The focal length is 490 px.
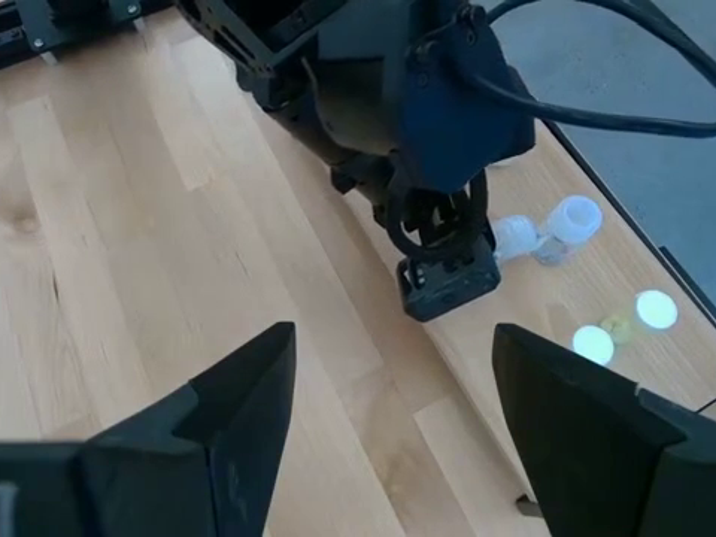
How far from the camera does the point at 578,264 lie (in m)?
0.397

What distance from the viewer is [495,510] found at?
14.73 inches

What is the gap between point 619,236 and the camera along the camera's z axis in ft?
1.331

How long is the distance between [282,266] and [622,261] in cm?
29.1

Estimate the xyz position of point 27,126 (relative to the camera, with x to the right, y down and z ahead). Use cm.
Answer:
(-35.9, -15.5, 50.4)

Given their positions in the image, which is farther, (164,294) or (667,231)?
(667,231)

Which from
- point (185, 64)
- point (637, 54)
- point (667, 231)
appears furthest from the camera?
point (637, 54)

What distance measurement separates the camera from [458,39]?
6.93 inches

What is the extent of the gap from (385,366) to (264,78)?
0.879ft

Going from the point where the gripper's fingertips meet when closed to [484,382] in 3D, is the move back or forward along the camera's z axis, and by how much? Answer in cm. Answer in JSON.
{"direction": "forward", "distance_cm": 25.4}

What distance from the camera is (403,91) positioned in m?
0.172

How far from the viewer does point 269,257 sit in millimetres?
450

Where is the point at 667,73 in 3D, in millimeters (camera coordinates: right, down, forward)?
(1036, -652, 1622)

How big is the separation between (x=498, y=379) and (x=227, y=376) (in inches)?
2.31

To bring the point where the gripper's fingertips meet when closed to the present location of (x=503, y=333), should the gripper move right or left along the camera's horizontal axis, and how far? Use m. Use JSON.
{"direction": "right", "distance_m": 0.024}

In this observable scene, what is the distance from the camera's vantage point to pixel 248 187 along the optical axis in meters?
0.477

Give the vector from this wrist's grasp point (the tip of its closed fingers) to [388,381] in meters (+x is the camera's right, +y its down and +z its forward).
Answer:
(0.019, 0.078, 0.300)

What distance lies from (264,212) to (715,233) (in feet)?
4.806

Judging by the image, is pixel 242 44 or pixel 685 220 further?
pixel 685 220

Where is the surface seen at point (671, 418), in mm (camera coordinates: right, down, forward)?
(42, 20, 66)

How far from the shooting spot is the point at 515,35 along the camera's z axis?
5.505ft

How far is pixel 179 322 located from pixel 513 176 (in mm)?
325

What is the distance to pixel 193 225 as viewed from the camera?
46.2 centimetres

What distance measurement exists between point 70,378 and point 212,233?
17.7 centimetres

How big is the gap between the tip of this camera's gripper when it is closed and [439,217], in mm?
187

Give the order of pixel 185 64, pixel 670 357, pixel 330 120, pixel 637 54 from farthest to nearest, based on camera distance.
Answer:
pixel 637 54
pixel 185 64
pixel 670 357
pixel 330 120

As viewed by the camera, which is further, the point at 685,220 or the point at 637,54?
the point at 637,54
